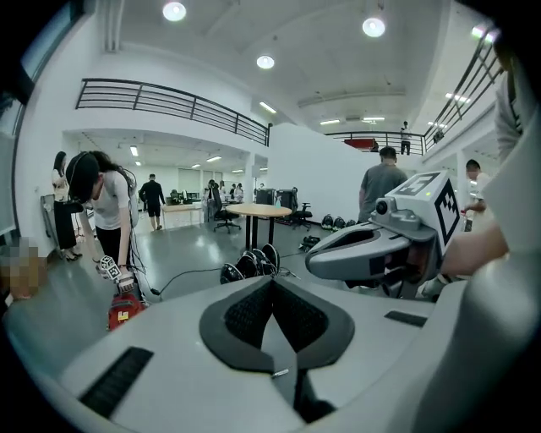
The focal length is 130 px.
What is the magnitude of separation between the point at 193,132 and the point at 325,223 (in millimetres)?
4493

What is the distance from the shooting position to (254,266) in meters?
1.12

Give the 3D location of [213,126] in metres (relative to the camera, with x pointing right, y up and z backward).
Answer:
(-1.652, 2.548, -3.088)

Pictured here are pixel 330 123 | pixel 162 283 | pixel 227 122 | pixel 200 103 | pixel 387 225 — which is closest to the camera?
pixel 387 225

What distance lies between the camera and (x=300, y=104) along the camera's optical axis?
555.2cm

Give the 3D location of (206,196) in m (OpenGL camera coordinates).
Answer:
(-2.110, 0.579, -3.942)

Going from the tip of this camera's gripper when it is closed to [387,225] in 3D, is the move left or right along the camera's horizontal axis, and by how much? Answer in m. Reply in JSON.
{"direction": "right", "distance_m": 0.135}

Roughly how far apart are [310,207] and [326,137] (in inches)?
90.98

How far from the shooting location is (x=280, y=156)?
4.46 m

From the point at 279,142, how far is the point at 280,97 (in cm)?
284.2

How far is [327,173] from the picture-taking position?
11.754 feet

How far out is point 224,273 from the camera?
98.0 centimetres

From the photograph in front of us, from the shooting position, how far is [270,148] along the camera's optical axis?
472.5cm

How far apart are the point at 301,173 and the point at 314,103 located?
4865mm

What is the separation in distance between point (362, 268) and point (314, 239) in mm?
2517

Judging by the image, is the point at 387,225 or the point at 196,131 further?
the point at 196,131

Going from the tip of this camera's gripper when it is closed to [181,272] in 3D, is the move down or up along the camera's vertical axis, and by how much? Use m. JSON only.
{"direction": "down", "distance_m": 0.686}

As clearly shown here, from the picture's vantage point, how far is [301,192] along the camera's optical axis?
4105 mm

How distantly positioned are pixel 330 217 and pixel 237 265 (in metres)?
3.21

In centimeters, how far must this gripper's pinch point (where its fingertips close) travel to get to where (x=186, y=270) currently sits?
181.6

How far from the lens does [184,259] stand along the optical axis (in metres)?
1.62

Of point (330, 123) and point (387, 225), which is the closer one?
point (387, 225)

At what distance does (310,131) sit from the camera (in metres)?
3.71

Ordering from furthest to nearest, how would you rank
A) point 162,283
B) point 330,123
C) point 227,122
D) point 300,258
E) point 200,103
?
point 330,123 → point 227,122 → point 200,103 → point 300,258 → point 162,283

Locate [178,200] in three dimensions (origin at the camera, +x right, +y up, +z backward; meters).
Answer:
(-5.379, 0.827, -6.523)

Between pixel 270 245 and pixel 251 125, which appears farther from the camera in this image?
pixel 251 125

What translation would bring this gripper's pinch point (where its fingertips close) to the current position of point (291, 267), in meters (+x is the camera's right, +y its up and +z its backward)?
(0.282, -0.698, -1.580)
